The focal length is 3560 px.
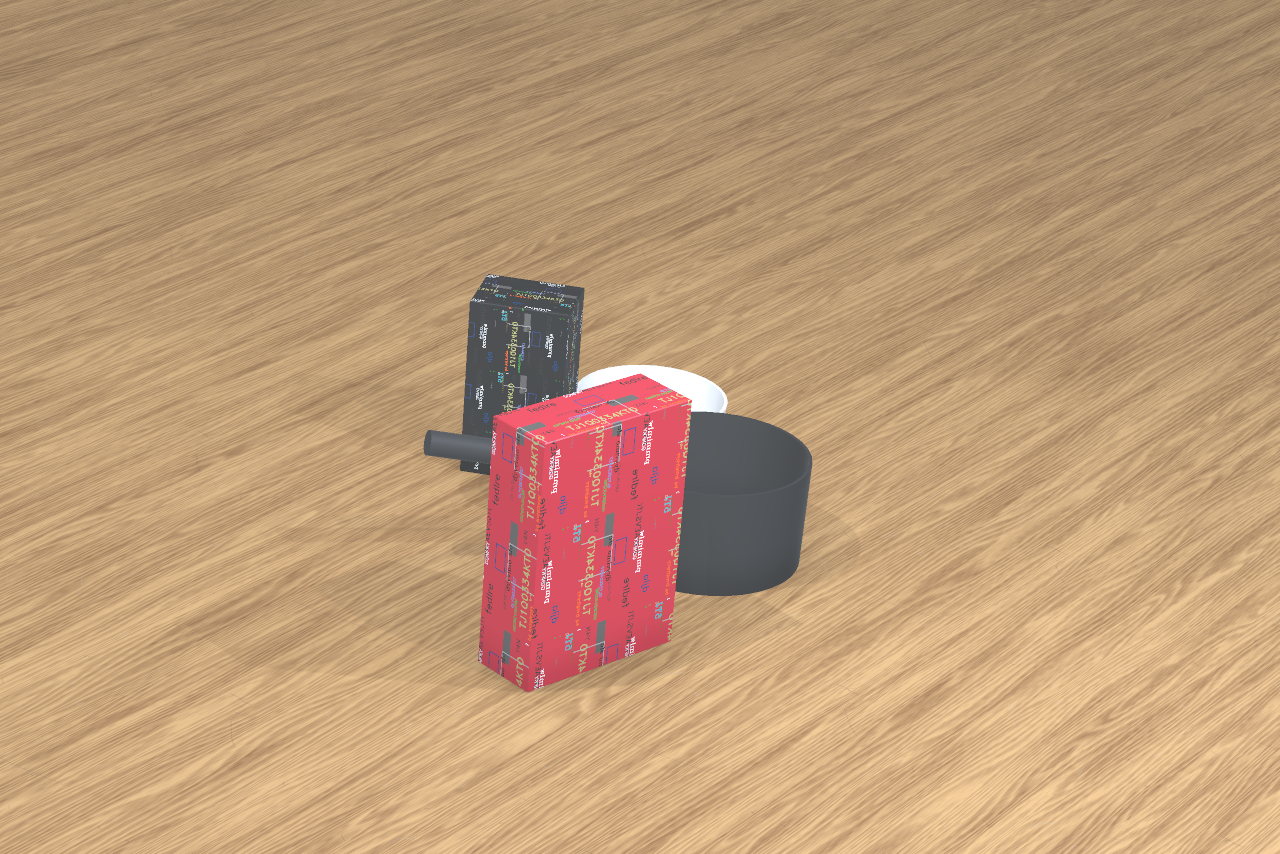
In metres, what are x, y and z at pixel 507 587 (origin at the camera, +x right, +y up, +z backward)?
(-0.105, -0.127, -2.818)

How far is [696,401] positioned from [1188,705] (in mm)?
618

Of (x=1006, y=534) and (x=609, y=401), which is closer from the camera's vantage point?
(x=609, y=401)

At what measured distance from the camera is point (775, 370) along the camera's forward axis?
3452 millimetres

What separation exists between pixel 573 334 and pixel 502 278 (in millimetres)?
86

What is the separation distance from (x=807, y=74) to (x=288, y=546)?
56.42 inches

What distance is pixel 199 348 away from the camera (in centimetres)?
339.8

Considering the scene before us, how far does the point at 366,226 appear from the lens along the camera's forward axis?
3715mm

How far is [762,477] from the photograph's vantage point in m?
3.123

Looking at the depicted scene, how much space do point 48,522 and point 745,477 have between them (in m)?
0.607

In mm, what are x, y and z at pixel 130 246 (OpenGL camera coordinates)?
(-518, 184, -3617)

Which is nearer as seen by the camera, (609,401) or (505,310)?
(609,401)

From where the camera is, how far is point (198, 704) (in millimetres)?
2775

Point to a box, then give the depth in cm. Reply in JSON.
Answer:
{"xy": [583, 530], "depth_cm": 280.5}

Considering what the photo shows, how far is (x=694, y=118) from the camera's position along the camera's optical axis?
409.6 centimetres

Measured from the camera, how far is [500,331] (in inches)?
123.26

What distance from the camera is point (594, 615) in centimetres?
285.1

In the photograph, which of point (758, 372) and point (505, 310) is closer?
point (505, 310)
